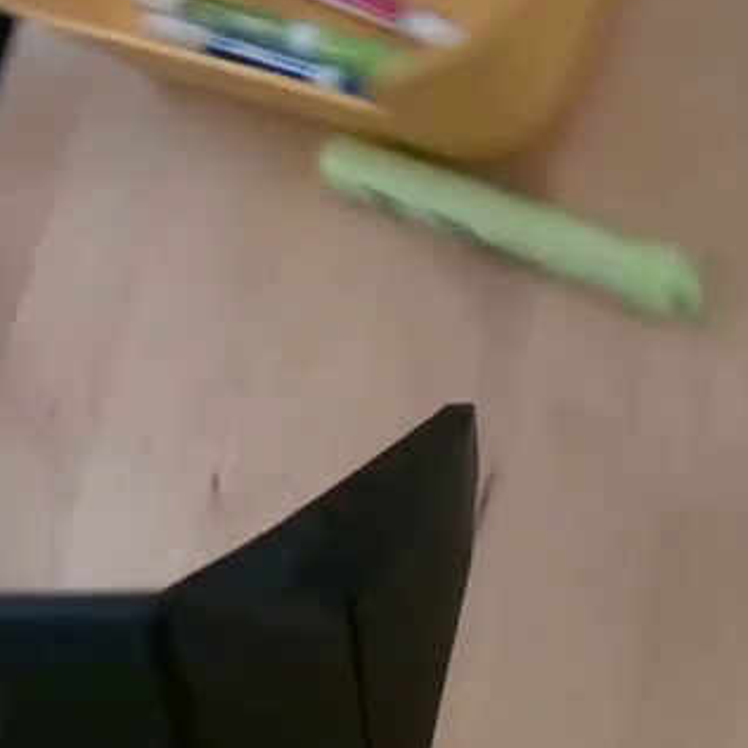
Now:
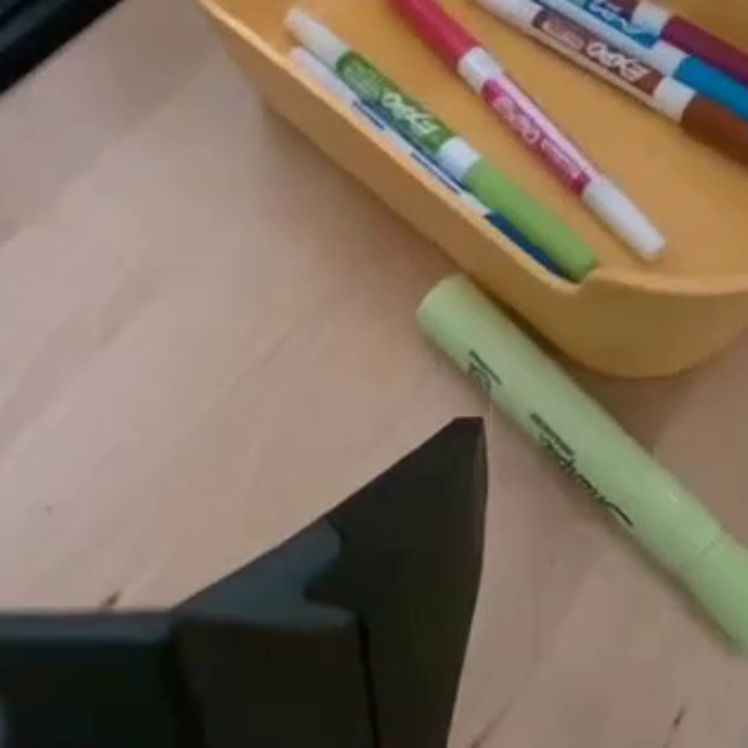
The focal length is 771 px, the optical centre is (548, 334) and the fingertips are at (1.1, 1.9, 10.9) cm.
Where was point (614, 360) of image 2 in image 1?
[473, 143]
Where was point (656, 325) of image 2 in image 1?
[470, 99]
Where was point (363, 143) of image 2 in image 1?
[220, 73]
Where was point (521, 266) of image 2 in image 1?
[355, 108]
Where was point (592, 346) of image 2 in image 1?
[446, 140]
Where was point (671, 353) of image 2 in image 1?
[512, 116]
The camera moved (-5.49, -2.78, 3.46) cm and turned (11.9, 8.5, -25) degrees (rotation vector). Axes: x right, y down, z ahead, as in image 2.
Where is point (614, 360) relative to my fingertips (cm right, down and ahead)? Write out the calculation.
Same point in image 1: (473, 143)
Lens distortion: small
Without the rotation = (473, 143) rotated by (-11.9, -8.5, 25) degrees = (416, 262)
Parallax in x = 416 − 614 = -198 px
Pixels from centre = 416 − 548 = -132 px
Depth = (focal length × move right − pixels from centre × move ahead) ÷ parallax = (771 × (-5.49) − (-132) × 3.46) ÷ (-198) = (-4232.79 − (-456.72)) ÷ (-198) = -3776.07 ÷ (-198) = 19.1 cm
Right of the camera = (x − centre x) × depth ÷ focal length = (614 − 548) × 19.1 ÷ 771 = 1.6 cm
Down from the camera = (y − centre y) × depth ÷ focal length = (360 − 334) × 19.1 ÷ 771 = 0.6 cm
From the fingertips = (right, down, depth) − fingertips = (1.6, 0.6, 19.1) − (1.1, 1.9, 10.9) = (0.5, -1.3, 8.2) cm
Between the fingers? no
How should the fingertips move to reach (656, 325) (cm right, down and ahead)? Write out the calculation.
Same point in image 1: (470, 99)
Lens distortion: small
Without the rotation = (470, 99) rotated by (-11.9, -8.5, 25) degrees = (432, 224)
Parallax in x = 432 − 656 = -224 px
Pixels from centre = 432 − 548 = -116 px
Depth = (focal length × move right − pixels from centre × move ahead) ÷ parallax = (771 × (-5.49) − (-116) × 3.46) ÷ (-224) = (-4232.79 − (-401.36)) ÷ (-224) = -3831.43 ÷ (-224) = 17.1 cm
Right of the camera = (x − centre x) × depth ÷ focal length = (656 − 548) × 17.1 ÷ 771 = 2.4 cm
Down from the camera = (y − centre y) × depth ÷ focal length = (325 − 334) × 17.1 ÷ 771 = -0.2 cm
From the fingertips = (right, down, depth) − fingertips = (2.4, -0.2, 17.1) − (1.1, 1.9, 10.9) = (1.3, -2.1, 6.2) cm
Between the fingers? no
